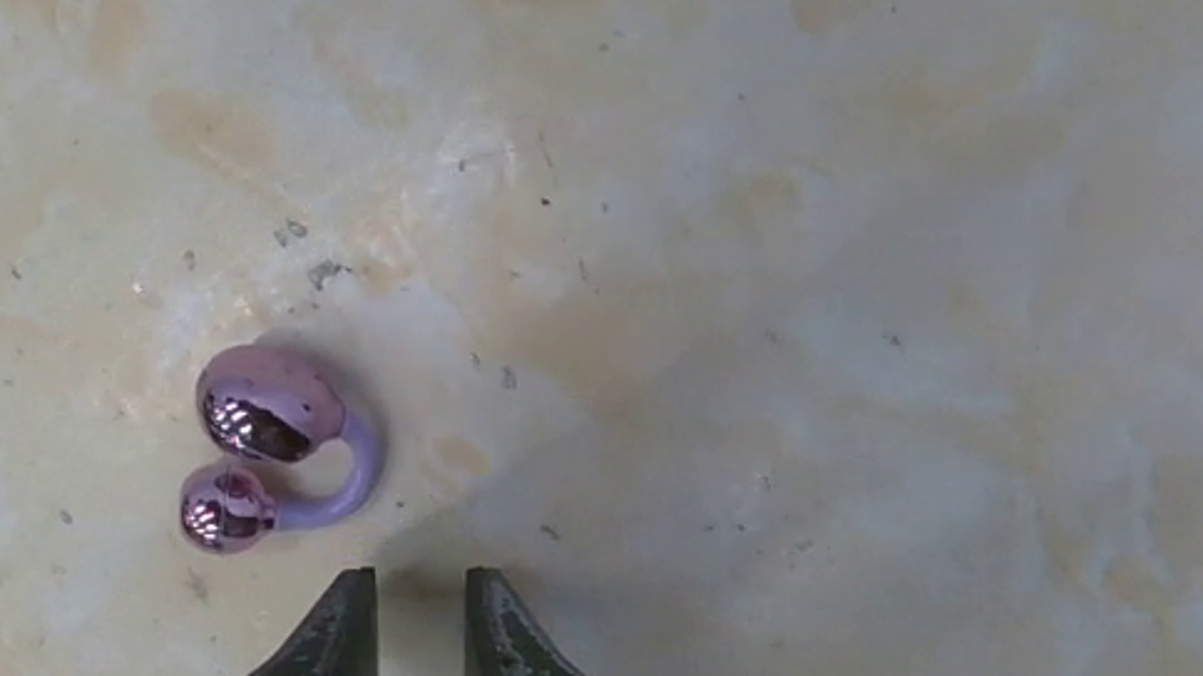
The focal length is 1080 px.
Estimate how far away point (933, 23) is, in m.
0.13
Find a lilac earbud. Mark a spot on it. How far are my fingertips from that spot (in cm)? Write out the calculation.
Where the fingertips would meet: pixel (421, 591), depth ≈ 14.9 cm
Lilac earbud: pixel (269, 403), depth ≈ 14.4 cm
Forward = object depth - fingertip depth = 14.4 - 14.9 = -0.5 cm
Right of the fingertips ≈ -2.0 cm
Down from the fingertips ≈ -2.6 cm
Total distance = √(forward² + right² + down²) = √((-0.5)² + (-2.0)² + (-2.6)²) = 3.3 cm
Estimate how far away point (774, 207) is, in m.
0.13
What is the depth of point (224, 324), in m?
0.15
